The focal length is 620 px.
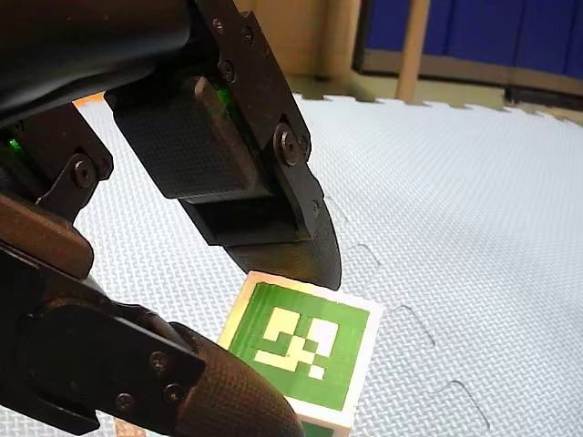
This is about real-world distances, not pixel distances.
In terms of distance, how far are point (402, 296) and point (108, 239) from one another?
160 mm

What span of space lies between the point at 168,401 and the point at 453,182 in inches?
14.92

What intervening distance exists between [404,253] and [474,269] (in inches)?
1.73

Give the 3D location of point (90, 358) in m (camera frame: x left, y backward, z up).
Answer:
(0.025, -0.089, -0.017)

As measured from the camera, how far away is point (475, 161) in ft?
1.545

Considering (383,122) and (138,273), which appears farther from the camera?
(383,122)

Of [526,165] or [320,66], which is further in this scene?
[320,66]

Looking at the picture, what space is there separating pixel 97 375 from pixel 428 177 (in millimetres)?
381

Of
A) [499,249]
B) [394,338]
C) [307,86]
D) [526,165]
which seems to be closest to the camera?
[394,338]

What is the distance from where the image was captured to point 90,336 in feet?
0.291

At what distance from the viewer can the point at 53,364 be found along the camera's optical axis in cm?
8.7

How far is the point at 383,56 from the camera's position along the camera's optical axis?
8.121 feet

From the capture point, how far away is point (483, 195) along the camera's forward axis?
1.383 ft

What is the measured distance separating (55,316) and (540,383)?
253mm

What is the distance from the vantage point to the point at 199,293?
0.303 m

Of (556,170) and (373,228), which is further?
(556,170)

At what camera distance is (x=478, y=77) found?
2716mm

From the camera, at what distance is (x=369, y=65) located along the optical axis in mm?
2486

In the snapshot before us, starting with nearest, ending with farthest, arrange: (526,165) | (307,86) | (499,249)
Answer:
1. (499,249)
2. (526,165)
3. (307,86)

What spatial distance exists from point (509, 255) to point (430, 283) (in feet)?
0.240

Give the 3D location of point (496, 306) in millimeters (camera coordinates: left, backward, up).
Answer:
(-131, -315, -33)

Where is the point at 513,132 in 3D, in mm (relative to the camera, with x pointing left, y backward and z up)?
(-249, -544, 110)

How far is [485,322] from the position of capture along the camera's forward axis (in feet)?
0.993
